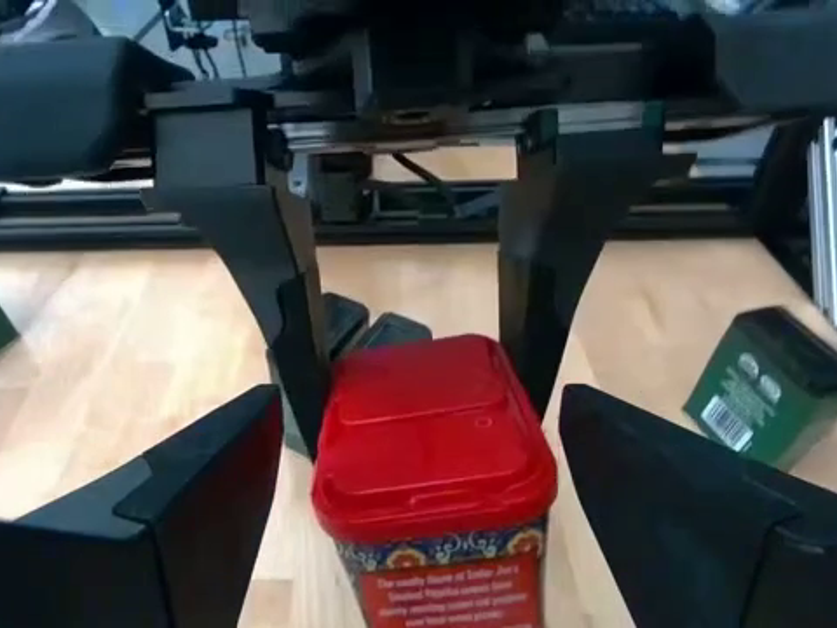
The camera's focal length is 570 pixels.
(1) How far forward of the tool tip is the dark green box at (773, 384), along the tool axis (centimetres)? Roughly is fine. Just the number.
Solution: 16
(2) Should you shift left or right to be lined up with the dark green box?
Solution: right
